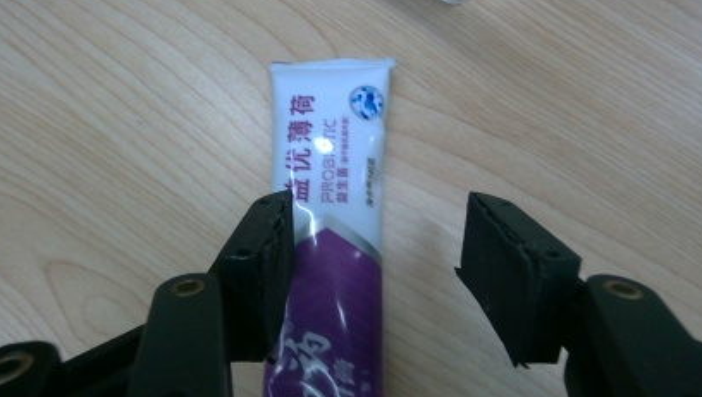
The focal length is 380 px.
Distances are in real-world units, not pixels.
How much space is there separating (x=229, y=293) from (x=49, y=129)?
125 millimetres

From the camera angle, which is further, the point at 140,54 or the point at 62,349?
the point at 140,54

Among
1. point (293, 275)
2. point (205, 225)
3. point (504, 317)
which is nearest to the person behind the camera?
point (504, 317)

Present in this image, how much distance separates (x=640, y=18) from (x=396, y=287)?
144 mm

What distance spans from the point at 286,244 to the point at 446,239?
0.066m

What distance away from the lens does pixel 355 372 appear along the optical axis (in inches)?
4.16

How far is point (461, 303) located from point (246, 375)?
0.074 meters

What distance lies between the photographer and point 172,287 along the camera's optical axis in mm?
65

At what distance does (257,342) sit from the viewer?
0.071 m

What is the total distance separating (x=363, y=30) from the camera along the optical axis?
0.147 meters

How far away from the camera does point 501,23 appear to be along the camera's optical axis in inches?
5.81

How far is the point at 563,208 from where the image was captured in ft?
0.436

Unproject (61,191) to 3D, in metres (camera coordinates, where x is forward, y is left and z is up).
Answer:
(0.135, 0.106, 0.003)

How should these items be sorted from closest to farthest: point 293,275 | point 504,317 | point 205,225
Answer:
1. point 504,317
2. point 293,275
3. point 205,225

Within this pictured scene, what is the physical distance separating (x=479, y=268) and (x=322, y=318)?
0.149 feet

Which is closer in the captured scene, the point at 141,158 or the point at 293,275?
the point at 293,275

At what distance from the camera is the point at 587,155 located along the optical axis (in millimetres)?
137

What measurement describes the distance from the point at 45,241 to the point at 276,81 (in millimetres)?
100

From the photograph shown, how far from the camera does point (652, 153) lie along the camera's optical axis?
0.137 meters

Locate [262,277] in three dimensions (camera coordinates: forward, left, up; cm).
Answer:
(6.9, 1.6, -1.5)

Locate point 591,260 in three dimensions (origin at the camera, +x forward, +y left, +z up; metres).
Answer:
(0.129, -0.083, -0.021)

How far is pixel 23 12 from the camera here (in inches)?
5.90

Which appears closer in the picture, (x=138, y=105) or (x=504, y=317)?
(x=504, y=317)
